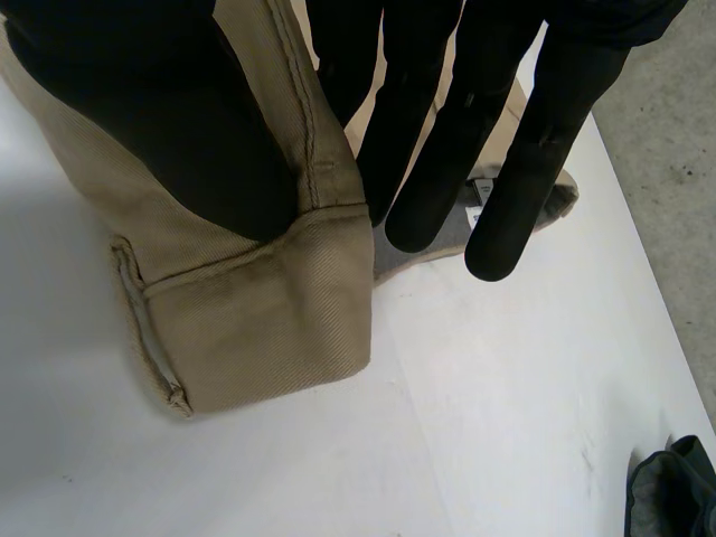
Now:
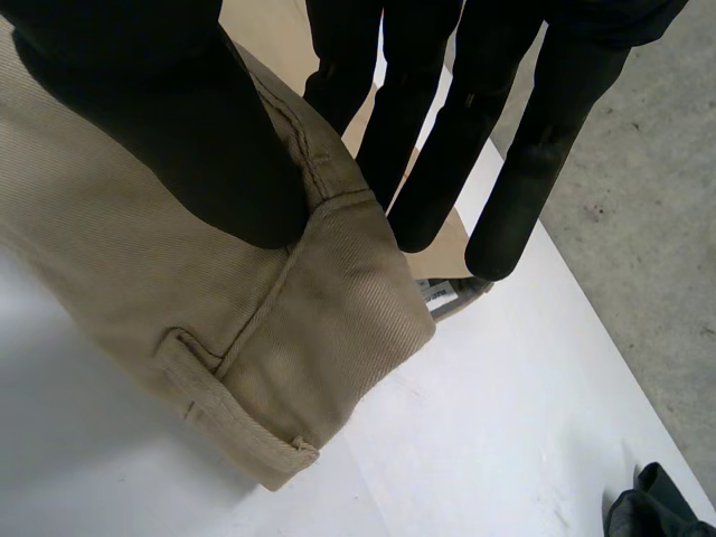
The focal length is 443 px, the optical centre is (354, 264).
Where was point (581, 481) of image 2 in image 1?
[613, 434]
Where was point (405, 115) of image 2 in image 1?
on the gripper
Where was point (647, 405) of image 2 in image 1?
[691, 384]
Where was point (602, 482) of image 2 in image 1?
[633, 441]
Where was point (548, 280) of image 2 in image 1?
[614, 236]
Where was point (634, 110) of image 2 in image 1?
out of view
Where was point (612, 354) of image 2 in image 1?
[666, 326]
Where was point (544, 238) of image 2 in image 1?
[616, 194]
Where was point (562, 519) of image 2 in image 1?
[588, 462]
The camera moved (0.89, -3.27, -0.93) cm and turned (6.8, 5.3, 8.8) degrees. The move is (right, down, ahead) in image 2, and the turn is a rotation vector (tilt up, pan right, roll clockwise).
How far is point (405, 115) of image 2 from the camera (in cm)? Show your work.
Same point in image 1: it moves with the camera, so can't triangulate
Estimated depth ~ 13.3 cm
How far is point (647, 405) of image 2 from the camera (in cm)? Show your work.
Same point in image 1: (691, 384)
Lens distortion: small
Corrected for the turn = (691, 384) rotated by (-6.8, -5.3, -8.8) degrees = (657, 383)
Shift in y = 383 - 405 = -22 px
Pixels from centre = 383 - 264 = 119 px
Depth = (focal length * move down - pixels from centre * move ahead) / shift = (443 * (-3.27) - 119 * (-0.93)) / (-22) = (-1448.61 - (-110.67)) / (-22) = -1337.94 / (-22) = 60.8 cm
